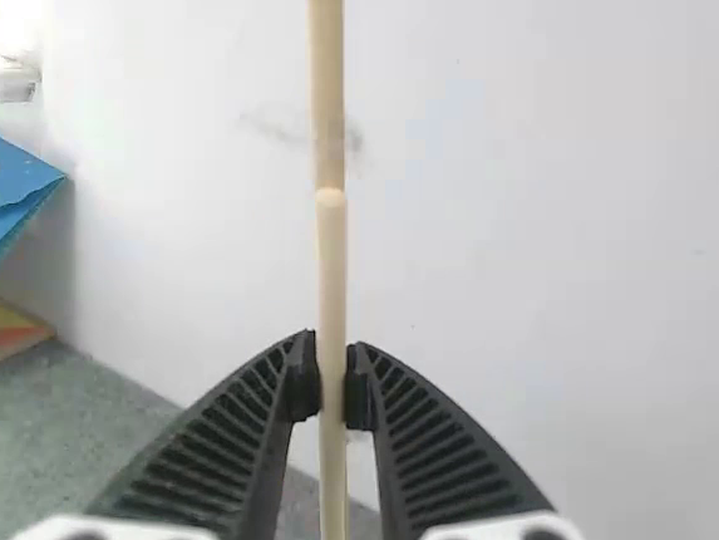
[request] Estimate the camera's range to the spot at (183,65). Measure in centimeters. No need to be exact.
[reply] 42 cm
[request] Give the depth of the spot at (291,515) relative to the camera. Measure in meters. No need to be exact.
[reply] 0.48 m
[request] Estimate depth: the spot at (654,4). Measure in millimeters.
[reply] 278 mm
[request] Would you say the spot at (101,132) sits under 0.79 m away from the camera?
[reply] Yes
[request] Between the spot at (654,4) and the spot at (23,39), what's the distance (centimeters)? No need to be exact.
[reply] 48 cm
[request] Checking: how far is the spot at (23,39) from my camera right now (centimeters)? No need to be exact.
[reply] 48 cm
